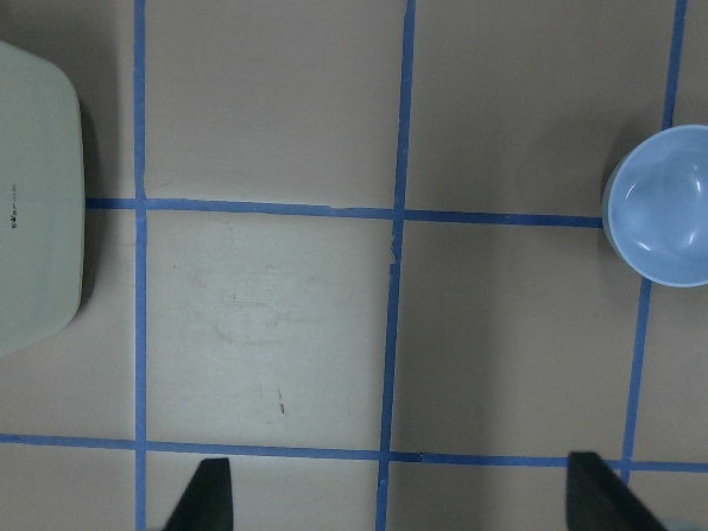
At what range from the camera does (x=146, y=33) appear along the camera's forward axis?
0.495m

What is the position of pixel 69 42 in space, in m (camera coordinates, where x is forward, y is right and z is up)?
(0.496, -0.256, 0.201)

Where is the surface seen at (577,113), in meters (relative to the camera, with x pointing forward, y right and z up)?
(0.505, 0.205, 0.139)

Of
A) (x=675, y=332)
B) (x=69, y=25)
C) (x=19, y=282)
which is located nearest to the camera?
(x=19, y=282)

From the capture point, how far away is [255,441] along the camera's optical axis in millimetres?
544

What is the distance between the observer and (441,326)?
20.83 inches

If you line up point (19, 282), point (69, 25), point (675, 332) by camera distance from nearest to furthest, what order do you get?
point (19, 282)
point (69, 25)
point (675, 332)

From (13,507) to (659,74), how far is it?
29.61 inches

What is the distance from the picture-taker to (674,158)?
49.4cm

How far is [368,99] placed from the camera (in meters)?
0.503

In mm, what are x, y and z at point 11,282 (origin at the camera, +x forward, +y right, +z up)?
(403, -251, -12)

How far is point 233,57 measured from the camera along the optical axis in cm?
49.8

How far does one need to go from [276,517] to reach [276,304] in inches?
8.60

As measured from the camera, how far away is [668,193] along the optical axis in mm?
506

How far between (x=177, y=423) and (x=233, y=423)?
0.181 feet

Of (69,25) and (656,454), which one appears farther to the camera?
(656,454)

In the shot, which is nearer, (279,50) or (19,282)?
(19,282)

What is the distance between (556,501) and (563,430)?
0.075 metres

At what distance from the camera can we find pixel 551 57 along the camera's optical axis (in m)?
0.498

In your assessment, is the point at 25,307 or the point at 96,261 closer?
the point at 25,307

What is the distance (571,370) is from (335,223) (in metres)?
0.269

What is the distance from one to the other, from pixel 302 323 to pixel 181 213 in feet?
0.505

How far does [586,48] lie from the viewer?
0.497 metres
